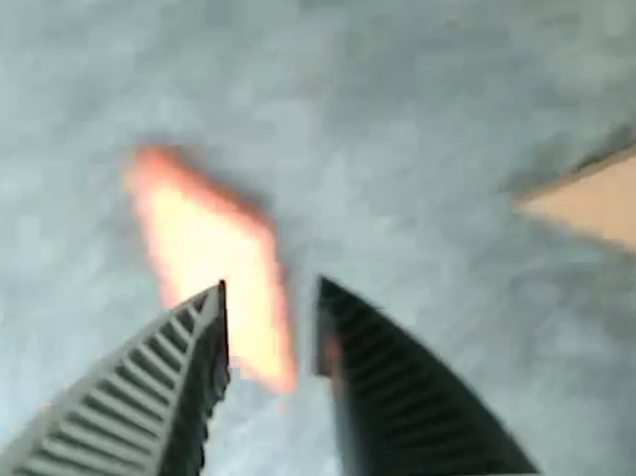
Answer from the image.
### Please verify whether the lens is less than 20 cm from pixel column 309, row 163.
yes

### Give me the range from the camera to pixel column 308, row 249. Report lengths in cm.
around 15.8 cm

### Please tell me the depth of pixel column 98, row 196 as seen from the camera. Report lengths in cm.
around 14.9 cm

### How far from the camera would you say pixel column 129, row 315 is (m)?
around 0.162 m

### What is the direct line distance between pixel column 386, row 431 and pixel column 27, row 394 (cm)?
around 11.7 cm

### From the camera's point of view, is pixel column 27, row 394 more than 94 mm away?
yes

